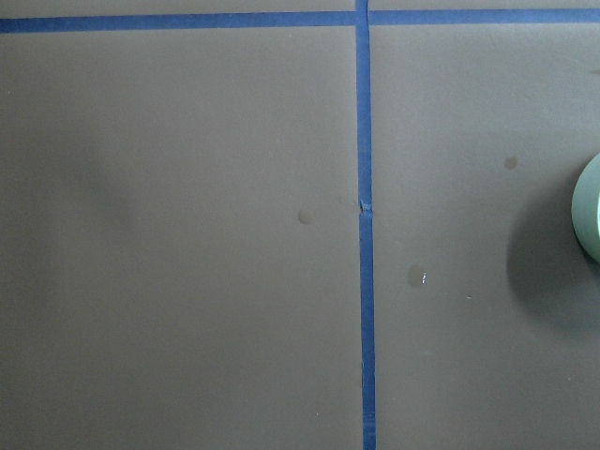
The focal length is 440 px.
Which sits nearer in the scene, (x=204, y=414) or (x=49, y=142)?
(x=49, y=142)

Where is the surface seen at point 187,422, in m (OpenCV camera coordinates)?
(-0.084, 0.144, 0.323)

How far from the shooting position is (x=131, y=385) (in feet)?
1.046

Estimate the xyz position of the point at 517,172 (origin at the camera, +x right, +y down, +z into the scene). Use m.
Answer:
(0.157, -0.040, 0.315)

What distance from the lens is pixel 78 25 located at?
296mm

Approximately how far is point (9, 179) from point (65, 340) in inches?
4.74

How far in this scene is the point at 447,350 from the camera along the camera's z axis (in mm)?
326

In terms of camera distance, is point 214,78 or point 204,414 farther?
point 204,414

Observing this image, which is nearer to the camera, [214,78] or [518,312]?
[214,78]

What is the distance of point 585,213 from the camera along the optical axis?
309 mm

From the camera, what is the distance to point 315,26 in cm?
30.1

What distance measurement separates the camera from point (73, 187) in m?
0.305

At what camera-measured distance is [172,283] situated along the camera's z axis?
12.35 inches

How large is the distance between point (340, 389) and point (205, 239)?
0.149 meters

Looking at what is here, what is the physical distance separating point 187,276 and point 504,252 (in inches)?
9.13

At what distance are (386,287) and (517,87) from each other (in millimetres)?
170

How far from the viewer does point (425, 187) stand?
314mm

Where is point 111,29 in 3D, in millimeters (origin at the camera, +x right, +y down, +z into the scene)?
(-129, -135, 297)

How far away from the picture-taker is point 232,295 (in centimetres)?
31.6

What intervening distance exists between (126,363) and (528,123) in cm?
33.8
